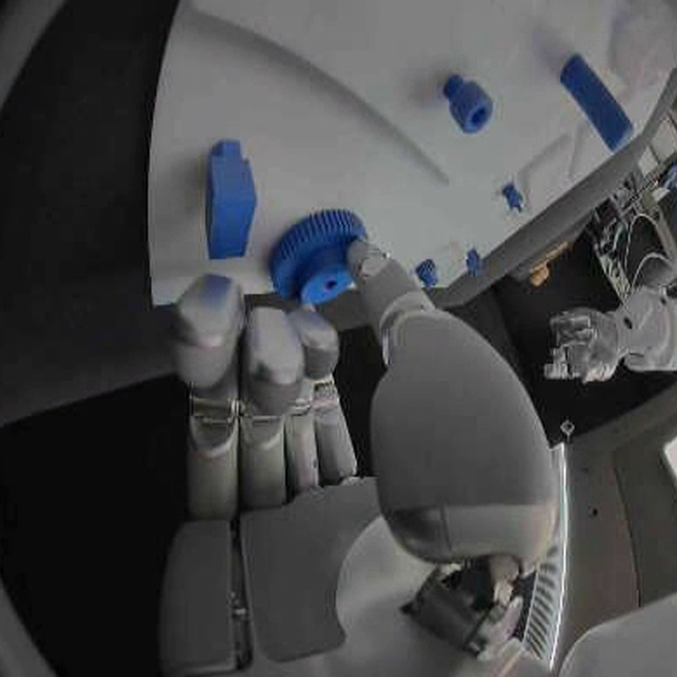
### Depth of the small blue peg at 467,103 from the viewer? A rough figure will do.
5cm

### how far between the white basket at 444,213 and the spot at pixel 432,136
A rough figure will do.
can't see any white basket

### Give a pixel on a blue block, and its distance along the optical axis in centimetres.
230,197, 5cm

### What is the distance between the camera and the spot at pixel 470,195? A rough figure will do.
15cm

